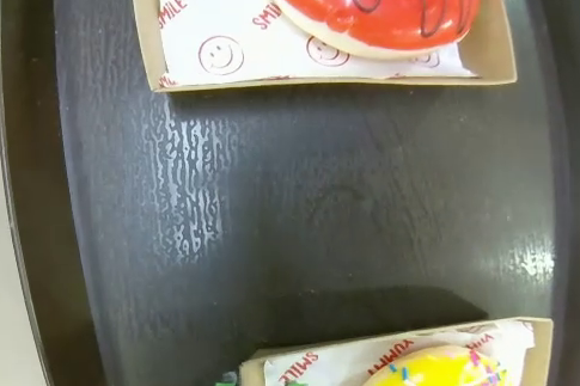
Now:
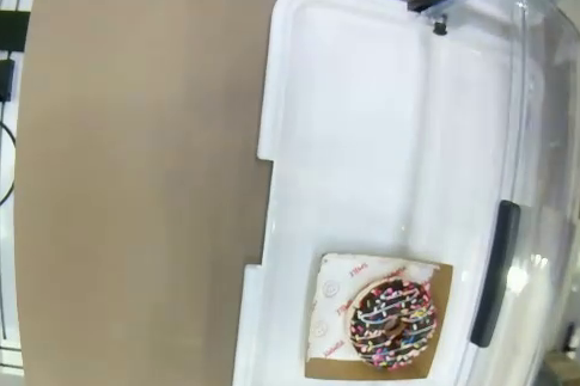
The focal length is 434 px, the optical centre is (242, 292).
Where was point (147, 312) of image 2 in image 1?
out of view
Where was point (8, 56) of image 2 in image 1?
out of view
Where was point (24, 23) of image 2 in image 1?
out of view
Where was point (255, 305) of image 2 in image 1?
out of view
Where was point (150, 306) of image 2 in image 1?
out of view
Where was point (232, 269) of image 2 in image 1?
out of view
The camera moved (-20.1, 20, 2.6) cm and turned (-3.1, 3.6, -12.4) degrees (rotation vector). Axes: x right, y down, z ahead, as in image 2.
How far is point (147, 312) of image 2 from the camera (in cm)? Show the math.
In image 1: out of view, so can't triangulate
Estimated depth ≈ 43.5 cm
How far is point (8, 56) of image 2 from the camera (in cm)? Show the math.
In image 1: out of view, so can't triangulate
Estimated depth ≈ 45.9 cm
